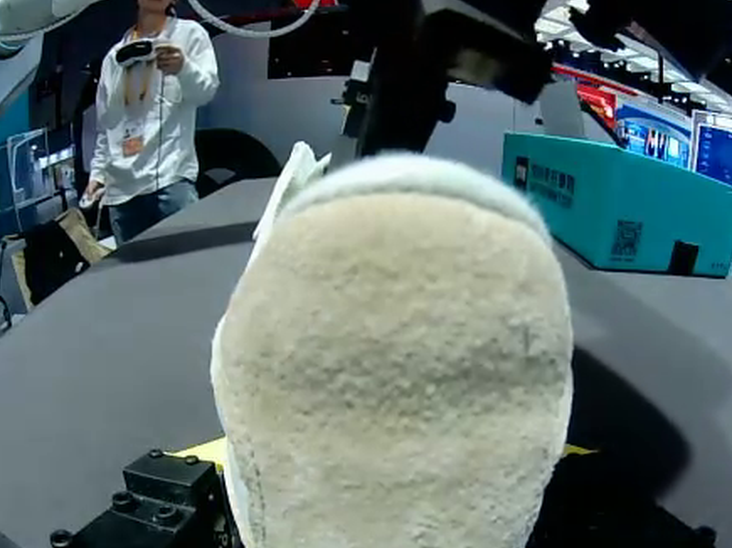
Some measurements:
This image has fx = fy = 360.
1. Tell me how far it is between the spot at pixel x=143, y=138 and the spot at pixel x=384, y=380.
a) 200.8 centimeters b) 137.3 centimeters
b
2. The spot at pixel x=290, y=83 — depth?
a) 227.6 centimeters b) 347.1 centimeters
a
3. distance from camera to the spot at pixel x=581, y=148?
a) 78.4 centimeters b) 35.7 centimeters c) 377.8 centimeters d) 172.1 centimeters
b
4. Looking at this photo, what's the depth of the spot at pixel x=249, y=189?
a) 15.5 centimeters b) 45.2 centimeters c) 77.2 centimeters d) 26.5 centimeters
c
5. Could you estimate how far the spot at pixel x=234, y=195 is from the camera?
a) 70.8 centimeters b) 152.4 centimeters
a
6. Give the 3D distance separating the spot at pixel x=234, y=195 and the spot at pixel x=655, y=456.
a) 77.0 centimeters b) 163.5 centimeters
a
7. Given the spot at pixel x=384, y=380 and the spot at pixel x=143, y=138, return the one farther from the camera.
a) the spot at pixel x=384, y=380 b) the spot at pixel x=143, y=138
b
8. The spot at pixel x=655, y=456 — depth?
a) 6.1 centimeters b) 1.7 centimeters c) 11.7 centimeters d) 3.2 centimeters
c
